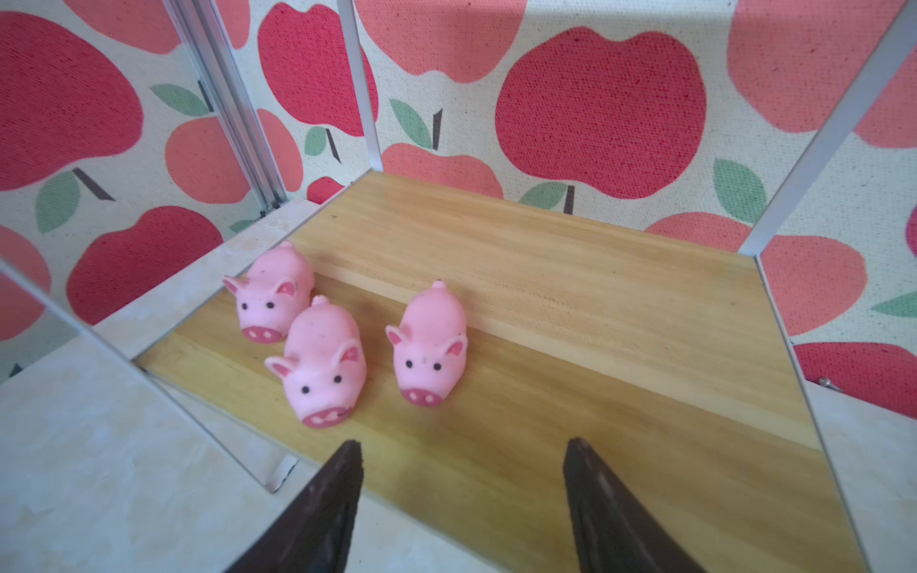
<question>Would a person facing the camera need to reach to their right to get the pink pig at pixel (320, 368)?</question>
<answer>Yes</answer>
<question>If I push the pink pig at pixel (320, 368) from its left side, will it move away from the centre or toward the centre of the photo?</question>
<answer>Toward the centre</answer>
